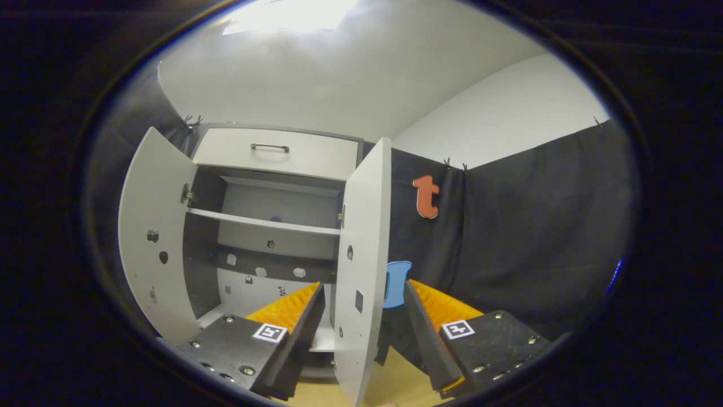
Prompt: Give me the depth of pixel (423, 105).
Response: It's about 161.4 cm away.

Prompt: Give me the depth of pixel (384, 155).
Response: It's about 25.1 cm away.

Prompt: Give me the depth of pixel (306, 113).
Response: It's about 185.0 cm away.

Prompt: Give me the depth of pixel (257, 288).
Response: It's about 56.0 cm away.

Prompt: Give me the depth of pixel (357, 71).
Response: It's about 123.7 cm away.

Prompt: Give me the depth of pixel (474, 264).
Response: It's about 77.8 cm away.

